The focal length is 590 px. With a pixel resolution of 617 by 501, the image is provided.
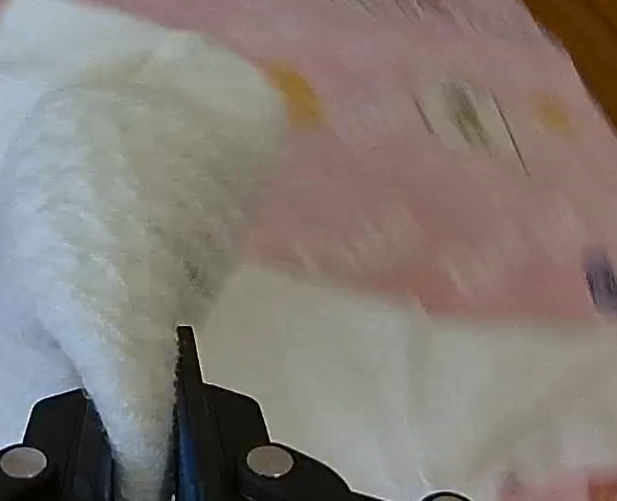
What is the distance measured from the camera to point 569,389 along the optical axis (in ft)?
1.856

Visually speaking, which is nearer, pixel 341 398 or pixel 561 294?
pixel 341 398

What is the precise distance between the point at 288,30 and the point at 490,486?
2.067ft

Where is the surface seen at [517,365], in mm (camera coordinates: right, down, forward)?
(216, 115, 558)

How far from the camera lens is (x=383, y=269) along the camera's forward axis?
1.858 ft

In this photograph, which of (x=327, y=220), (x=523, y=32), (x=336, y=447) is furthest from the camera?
(x=523, y=32)

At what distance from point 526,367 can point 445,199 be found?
0.223 meters

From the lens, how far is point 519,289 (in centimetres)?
64.3

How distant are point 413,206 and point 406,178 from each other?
0.141ft

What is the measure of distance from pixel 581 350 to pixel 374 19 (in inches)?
24.15

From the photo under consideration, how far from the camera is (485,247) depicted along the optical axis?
2.172 feet

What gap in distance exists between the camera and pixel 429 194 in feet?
2.220

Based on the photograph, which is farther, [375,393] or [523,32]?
[523,32]

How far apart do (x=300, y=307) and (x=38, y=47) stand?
0.345 meters

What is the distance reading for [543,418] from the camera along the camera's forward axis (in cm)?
52.6

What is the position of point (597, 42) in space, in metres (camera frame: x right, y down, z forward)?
(1.077, -0.677, 1.818)

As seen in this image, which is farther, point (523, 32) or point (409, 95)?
point (523, 32)

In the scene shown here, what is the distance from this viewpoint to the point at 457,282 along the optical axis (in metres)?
0.604

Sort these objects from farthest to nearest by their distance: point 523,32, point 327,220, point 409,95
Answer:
point 523,32 > point 409,95 > point 327,220

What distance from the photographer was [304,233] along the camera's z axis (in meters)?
0.551

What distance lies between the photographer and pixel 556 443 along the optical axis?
518 millimetres

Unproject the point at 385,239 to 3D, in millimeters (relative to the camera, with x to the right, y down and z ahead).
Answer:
(78, -10, 594)

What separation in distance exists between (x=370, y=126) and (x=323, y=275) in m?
0.262
